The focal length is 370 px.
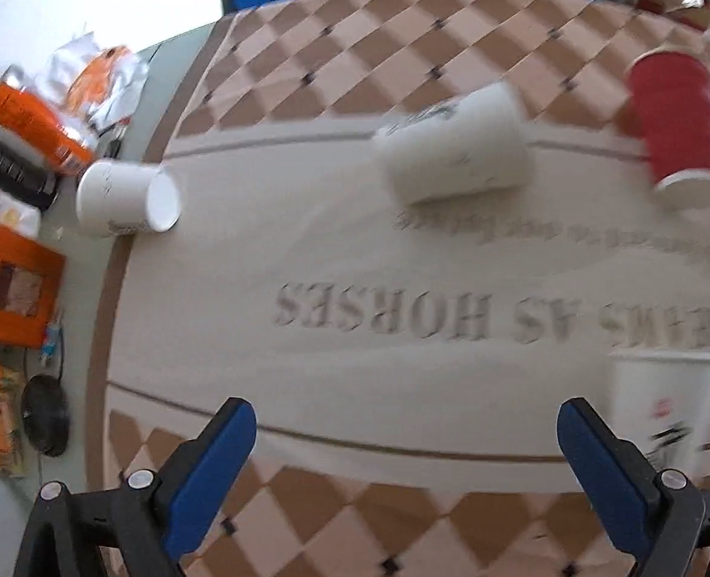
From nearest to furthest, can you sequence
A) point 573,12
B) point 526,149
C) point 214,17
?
1. point 526,149
2. point 573,12
3. point 214,17

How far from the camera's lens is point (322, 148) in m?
0.29

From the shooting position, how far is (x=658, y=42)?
0.822ft

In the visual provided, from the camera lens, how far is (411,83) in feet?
0.97

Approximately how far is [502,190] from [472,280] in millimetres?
74

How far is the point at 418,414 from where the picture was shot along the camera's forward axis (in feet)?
0.73

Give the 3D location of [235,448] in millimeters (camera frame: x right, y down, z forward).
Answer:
(-38, 49, 104)

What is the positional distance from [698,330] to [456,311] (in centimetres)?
19.0

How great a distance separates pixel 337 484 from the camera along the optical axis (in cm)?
22.2

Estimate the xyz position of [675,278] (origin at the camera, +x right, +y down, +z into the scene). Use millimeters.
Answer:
(233, -8, 198)

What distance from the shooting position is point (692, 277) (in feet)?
0.64

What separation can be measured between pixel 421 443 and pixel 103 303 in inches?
12.75

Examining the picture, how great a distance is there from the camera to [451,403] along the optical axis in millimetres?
220

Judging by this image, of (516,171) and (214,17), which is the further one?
(214,17)

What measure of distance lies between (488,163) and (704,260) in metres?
0.20

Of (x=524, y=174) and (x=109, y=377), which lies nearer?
(x=524, y=174)

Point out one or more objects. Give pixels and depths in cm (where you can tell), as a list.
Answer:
- white paper cup (457, 151): 20.3 cm
- orange box (14, 291)
- small white cup (126, 200): 26.7 cm
- orange bottle (36, 115)
- checkered tablecloth (341, 536): 21.1 cm
- red paper cup (678, 130): 16.9 cm

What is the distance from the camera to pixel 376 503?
213mm
